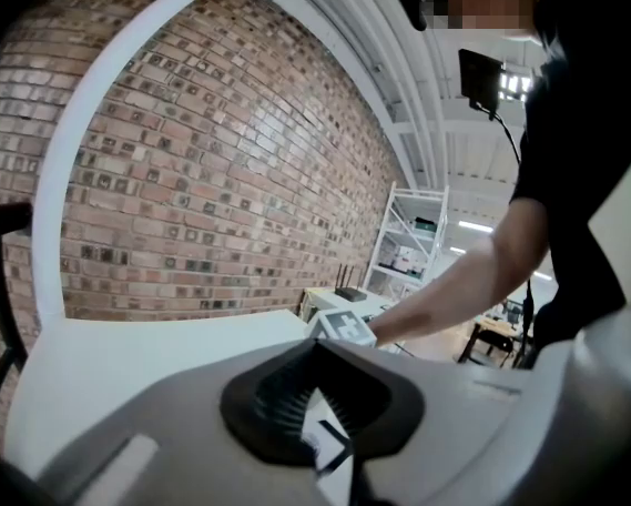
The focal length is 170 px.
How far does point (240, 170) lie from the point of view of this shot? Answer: 63.3 centimetres
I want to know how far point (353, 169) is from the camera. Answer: 121.7 centimetres
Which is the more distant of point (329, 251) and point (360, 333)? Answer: Point (329, 251)
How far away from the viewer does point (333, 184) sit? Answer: 109.2 centimetres
